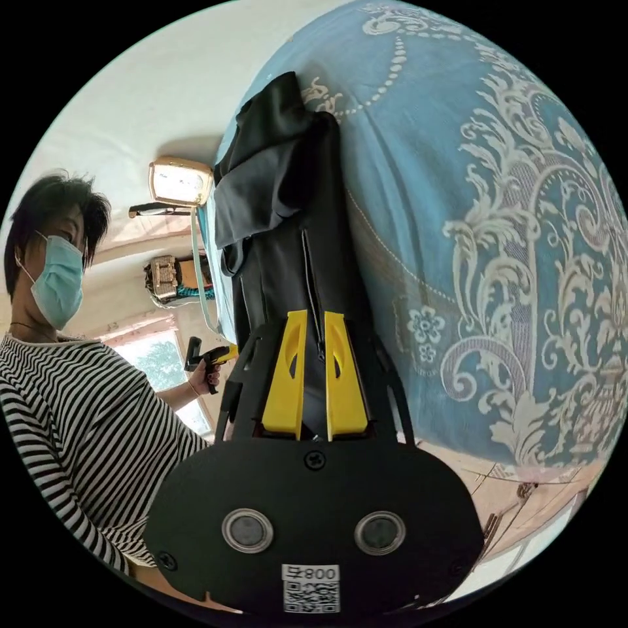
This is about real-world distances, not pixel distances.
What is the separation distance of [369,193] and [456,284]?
0.398ft

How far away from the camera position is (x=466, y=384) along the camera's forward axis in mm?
122

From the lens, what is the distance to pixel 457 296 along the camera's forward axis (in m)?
0.122

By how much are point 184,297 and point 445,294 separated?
2.604 m

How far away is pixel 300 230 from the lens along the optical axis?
0.242 meters

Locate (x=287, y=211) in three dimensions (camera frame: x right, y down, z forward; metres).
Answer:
(-0.041, -0.149, 0.228)

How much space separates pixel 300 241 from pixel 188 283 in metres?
2.297

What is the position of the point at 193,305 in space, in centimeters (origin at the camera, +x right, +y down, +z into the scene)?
(-191.6, -19.7, 246.7)

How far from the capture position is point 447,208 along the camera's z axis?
107 mm

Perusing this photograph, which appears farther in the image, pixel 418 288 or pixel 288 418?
pixel 418 288

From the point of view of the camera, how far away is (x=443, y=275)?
127mm

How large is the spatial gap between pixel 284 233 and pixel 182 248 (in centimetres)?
212.5

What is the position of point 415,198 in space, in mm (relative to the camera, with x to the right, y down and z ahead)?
(86, -104, 125)

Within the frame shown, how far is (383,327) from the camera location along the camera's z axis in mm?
187

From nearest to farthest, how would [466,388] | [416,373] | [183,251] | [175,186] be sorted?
[466,388] → [416,373] → [175,186] → [183,251]

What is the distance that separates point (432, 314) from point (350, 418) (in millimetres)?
128

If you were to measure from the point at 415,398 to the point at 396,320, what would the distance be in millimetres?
86

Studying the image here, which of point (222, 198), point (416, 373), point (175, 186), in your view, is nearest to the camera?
point (416, 373)

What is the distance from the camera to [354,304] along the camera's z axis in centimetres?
19.5

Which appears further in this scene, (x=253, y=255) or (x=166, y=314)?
(x=166, y=314)

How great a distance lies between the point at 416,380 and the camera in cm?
16.3

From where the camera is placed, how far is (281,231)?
281 mm

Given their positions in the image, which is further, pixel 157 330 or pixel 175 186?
pixel 157 330
